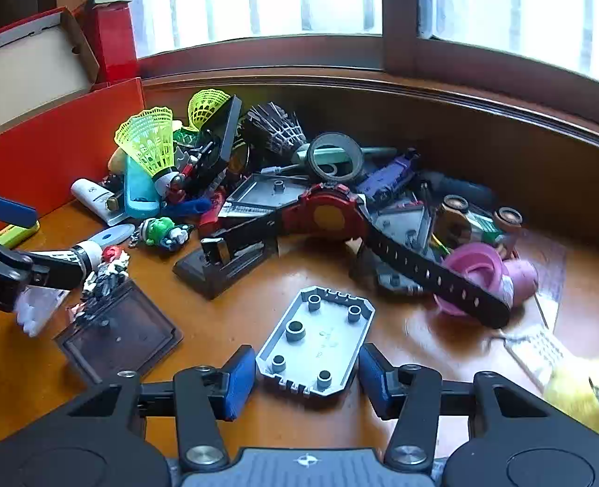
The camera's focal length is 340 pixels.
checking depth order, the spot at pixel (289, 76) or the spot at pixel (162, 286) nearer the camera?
the spot at pixel (162, 286)

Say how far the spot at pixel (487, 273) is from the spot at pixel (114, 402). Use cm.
around 18.3cm

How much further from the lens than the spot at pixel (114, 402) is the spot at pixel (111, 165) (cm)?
around 29.0cm

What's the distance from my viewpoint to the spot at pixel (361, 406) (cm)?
around 14.7cm

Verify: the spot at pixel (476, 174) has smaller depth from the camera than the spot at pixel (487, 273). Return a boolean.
false

